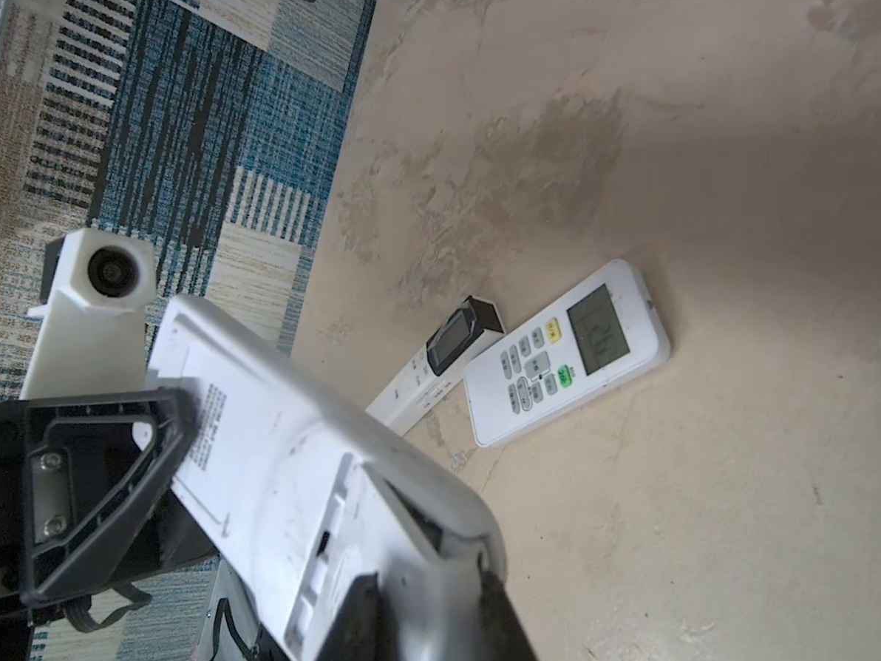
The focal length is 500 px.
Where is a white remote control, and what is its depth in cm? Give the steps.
Pixel: (593, 341)
Edges: (536, 315), (583, 403)
Size in pixels = √((583 - 536)² + (403 - 315)²) = 100 px
Physical size ≈ 5.5 cm
Depth = focal length × physical size / size in pixels = 500 × 5.5 / 100 = 27.5 cm
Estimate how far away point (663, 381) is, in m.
0.24
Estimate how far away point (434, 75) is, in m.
0.47
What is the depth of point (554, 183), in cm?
32.3
